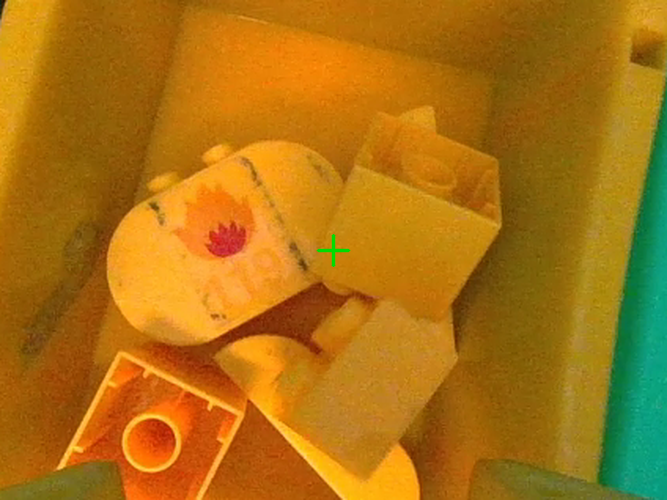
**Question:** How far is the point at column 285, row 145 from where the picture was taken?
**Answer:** 0.155 m

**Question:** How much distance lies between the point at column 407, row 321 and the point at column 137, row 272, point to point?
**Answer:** 0.065 m

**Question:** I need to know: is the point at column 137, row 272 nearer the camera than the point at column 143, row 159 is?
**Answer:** yes

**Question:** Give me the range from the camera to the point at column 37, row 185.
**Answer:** 0.115 m

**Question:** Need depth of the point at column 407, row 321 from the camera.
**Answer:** 0.134 m

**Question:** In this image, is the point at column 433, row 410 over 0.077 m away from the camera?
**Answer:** yes

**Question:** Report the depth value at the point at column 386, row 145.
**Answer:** 0.142 m

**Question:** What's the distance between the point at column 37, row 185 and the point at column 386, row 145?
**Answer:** 0.075 m

